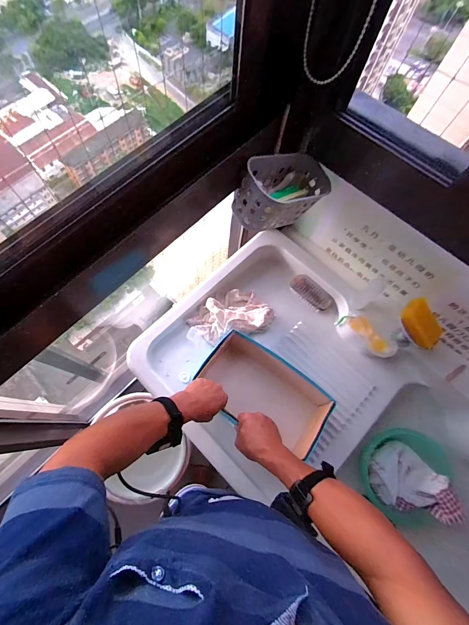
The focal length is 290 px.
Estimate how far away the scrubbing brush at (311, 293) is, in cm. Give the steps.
Edge pixels: (293, 277), (329, 308)
Actual size across the view ≈ 13.5 cm
Size in the image = sqrt((329 - 293)^2 + (308 - 277)^2) = 48 px
Depth = focal length * actual size / size in the image = 290 * 13.5 / 48 = 81.6 cm
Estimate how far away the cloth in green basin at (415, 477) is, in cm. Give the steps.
Edge pixels: (371, 454), (459, 523)
Actual size across the view ≈ 28.8 cm
Size in the image = sqrt((459 - 371)^2 + (523 - 454)^2) = 112 px
Depth = focal length * actual size / size in the image = 290 * 28.8 / 112 = 74.6 cm
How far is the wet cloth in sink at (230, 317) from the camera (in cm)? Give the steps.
Edge pixels: (188, 334), (272, 309)
Actual size across the view ≈ 23.4 cm
Size in the image = sqrt((272 - 188)^2 + (334 - 309)^2) = 88 px
Depth = focal length * actual size / size in the image = 290 * 23.4 / 88 = 77.1 cm
